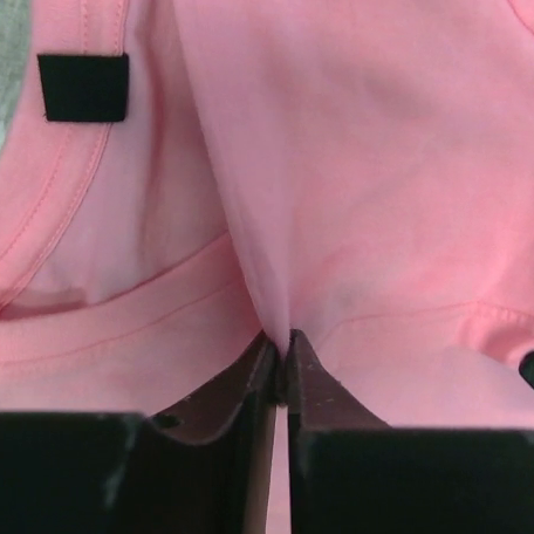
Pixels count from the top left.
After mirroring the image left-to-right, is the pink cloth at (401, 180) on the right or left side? Left.
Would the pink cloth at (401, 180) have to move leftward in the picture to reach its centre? Yes.
